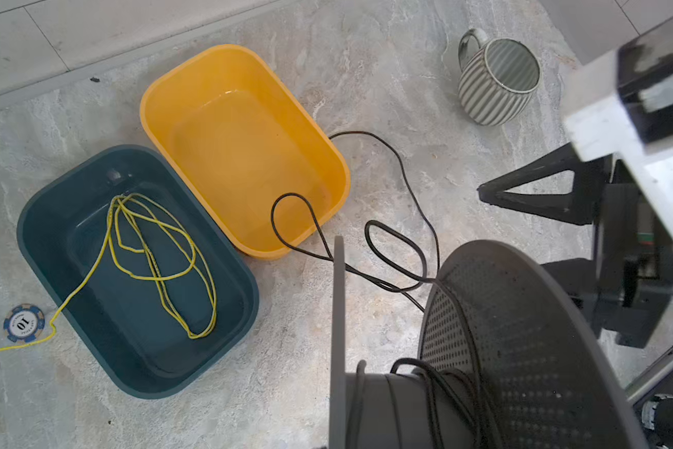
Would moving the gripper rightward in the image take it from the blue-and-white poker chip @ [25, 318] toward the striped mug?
yes
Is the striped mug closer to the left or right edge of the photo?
right
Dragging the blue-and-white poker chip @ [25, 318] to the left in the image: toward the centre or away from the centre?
away from the centre
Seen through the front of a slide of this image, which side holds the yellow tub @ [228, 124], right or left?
left
